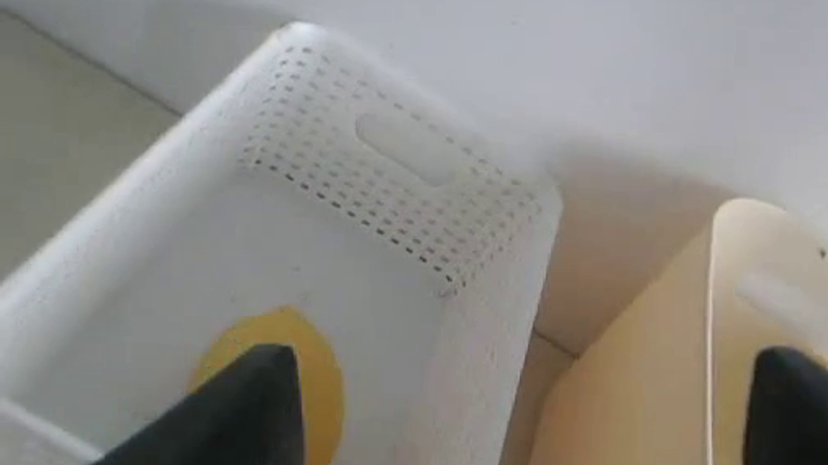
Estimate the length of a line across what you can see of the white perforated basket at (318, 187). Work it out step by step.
Real span ≈ 15.1 cm
Edge pixels: (40, 251), (518, 371)
Apparent span = √((518 − 40)² + (371 − 251)²) = 493 px
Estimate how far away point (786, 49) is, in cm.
32.3
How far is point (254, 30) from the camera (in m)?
0.365
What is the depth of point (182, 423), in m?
0.091
